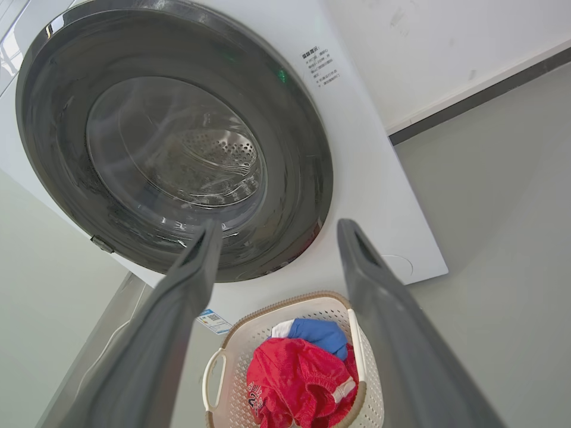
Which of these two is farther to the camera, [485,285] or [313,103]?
[485,285]

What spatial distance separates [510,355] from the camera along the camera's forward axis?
0.47 meters

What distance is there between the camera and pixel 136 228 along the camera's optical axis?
559mm

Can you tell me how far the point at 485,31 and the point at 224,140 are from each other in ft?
2.78

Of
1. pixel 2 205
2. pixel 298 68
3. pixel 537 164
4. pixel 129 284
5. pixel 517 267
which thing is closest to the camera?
pixel 298 68

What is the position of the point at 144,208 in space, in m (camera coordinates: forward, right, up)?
(0.570, -0.281, 0.010)

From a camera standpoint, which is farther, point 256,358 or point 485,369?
point 256,358

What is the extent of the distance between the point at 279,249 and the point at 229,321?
1.182 ft

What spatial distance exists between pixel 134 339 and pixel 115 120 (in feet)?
1.58

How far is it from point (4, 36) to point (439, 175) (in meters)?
0.96

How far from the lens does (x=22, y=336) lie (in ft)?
3.18

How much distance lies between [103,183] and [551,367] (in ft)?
2.57

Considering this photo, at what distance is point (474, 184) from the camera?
0.75 m

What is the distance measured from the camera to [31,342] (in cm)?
98.7

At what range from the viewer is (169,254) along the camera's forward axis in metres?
0.57

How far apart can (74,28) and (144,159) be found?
22.8 cm

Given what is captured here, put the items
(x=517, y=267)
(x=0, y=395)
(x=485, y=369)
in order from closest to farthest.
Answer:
(x=485, y=369) → (x=517, y=267) → (x=0, y=395)

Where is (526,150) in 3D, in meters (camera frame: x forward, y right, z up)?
(0.736, 0.600, 0.160)

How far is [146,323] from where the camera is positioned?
0.07 meters

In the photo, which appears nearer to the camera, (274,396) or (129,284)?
(274,396)

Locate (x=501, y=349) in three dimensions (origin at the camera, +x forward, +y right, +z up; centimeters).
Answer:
(48.5, 35.5, -22.3)

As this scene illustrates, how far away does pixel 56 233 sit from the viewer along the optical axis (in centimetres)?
117.5

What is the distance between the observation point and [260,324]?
636mm
